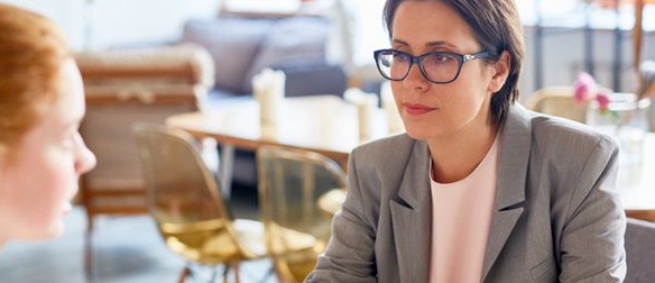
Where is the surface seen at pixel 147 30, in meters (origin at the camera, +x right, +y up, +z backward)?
(-1.39, 0.85, -8.08)

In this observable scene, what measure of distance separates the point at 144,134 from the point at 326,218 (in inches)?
31.2

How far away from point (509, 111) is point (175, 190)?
1.89 meters

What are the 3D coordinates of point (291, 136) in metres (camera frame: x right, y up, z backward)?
(-0.12, 0.02, -3.54)

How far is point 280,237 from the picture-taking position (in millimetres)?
3215

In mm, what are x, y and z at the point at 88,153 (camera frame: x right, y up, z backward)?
(-238, -12, -1036)

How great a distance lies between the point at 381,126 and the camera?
11.8 ft

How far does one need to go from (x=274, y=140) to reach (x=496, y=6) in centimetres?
187

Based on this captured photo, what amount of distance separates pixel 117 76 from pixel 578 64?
3270 millimetres

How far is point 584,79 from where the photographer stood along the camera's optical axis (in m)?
3.00

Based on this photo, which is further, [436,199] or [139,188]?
[139,188]

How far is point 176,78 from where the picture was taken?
14.7 ft

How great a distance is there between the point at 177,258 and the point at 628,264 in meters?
3.24

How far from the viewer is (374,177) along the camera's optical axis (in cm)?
186

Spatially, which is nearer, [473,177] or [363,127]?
[473,177]

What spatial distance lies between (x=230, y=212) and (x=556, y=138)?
188 centimetres

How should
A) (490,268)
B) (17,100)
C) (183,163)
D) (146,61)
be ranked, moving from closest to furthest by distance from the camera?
1. (17,100)
2. (490,268)
3. (183,163)
4. (146,61)

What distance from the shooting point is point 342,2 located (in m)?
6.24

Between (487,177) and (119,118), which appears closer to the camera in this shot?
(487,177)

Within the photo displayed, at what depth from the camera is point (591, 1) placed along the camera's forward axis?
6.68 meters

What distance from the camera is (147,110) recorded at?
4.53 m

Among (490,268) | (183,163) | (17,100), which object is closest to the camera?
(17,100)

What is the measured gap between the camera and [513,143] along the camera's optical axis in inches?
68.7
